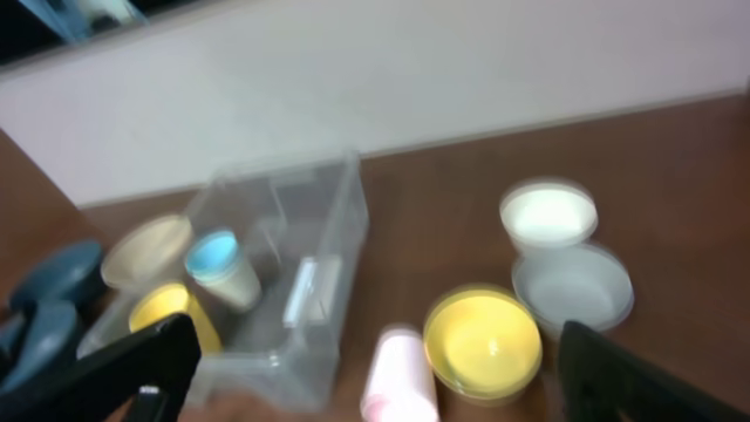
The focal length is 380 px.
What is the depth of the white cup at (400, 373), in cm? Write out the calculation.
Physical size ~ 6.3 cm
Opposite edges: (369, 373), (431, 373)
Size in the image = 431 - 369 = 62 px
Distance from the camera = focal length * physical size / size in the image = 380 * 6.3 / 62 = 38.6 cm
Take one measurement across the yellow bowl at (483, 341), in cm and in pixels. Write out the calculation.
Physical size ~ 12.1 cm
Opposite edges: (437, 306), (529, 382)
Size in the image = sqrt((529 - 437)**2 + (382 - 306)**2) = 119 px
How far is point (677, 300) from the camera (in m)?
0.41
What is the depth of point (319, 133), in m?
0.83
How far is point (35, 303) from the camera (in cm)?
70.3
